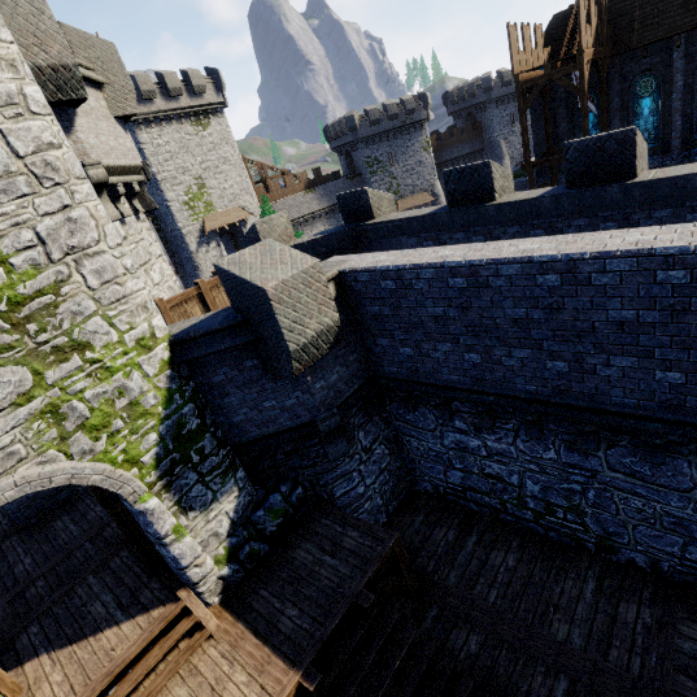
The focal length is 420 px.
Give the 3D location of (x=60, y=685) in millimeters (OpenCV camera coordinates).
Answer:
(-4797, 5652, 7402)

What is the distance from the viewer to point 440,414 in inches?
371

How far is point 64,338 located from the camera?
257 inches

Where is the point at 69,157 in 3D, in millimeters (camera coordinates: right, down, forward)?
(-4155, -2873, 6483)

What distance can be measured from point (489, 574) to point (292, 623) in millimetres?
4468

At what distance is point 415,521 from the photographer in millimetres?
11090

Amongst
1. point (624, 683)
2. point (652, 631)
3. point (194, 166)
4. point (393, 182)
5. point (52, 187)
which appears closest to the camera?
point (52, 187)

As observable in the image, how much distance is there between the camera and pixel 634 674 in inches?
270

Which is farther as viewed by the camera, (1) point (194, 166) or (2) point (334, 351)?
(1) point (194, 166)

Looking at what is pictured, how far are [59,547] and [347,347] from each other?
31.6 ft

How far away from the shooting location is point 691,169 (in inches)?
293

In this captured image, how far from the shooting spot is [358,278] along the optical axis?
8435mm

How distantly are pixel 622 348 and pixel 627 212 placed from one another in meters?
4.14

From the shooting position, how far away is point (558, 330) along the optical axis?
623 centimetres

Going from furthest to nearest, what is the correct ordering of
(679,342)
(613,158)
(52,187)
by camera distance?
(613,158) > (52,187) > (679,342)

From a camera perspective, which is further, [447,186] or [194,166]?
[194,166]

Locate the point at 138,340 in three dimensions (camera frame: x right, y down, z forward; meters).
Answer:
(-3.51, -0.14, 7.26)

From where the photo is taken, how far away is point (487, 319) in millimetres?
6964

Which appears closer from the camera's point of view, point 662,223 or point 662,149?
point 662,223

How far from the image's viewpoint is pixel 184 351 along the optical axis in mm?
7805

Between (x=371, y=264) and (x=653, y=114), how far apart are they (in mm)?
25280

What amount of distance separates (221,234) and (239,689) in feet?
139

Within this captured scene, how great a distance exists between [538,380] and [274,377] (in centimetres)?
488
